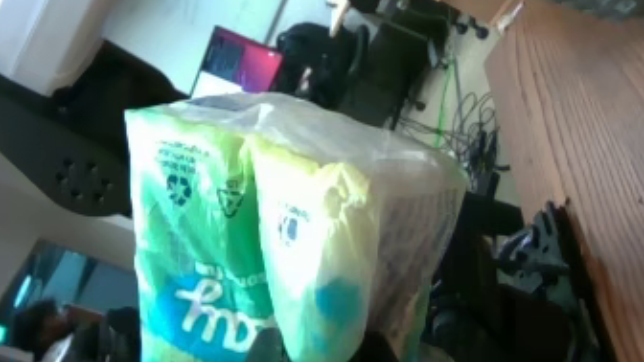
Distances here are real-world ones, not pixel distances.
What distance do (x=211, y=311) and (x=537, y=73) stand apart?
738 millimetres

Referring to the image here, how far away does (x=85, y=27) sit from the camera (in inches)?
13.33

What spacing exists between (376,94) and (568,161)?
11.163ft

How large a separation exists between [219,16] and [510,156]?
3955 mm

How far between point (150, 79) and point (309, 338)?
1.096 ft

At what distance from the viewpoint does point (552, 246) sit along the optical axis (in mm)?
551

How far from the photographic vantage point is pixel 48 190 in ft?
1.26

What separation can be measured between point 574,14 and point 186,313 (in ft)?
2.46

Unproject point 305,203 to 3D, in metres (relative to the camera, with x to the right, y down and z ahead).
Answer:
(-0.002, 0.003, 0.088)

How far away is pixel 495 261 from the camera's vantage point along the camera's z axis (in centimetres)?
49.1

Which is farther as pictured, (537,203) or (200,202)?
(537,203)

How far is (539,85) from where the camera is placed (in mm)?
749

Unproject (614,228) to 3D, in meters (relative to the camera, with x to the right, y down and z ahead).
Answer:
(0.247, 0.040, 0.518)

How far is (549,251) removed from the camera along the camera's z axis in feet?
1.82

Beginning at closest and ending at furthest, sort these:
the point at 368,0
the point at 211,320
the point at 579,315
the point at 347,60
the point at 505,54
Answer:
1. the point at 211,320
2. the point at 579,315
3. the point at 505,54
4. the point at 368,0
5. the point at 347,60

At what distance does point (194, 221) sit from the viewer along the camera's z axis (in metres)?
0.10

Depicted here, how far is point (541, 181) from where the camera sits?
0.66m

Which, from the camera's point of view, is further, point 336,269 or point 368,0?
point 368,0

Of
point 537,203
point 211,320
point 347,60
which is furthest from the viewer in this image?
point 347,60

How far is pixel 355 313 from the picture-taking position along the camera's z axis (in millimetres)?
86

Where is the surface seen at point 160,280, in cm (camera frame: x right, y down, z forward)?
(-2.7, 1.7, 10.8)

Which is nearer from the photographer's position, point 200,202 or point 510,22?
point 200,202
